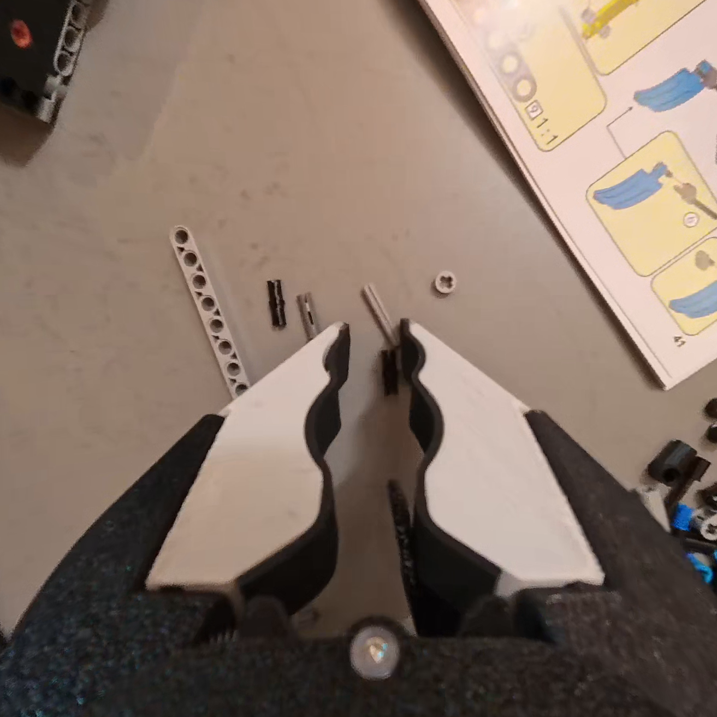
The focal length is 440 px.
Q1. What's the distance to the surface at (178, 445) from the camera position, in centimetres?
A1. 8.8 centimetres

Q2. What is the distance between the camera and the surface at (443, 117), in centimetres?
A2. 15.0 centimetres

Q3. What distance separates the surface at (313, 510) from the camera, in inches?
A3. 2.9 inches

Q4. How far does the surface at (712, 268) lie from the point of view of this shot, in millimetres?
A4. 142 millimetres

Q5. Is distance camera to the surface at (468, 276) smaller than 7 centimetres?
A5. No

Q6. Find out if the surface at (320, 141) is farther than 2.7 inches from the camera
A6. Yes

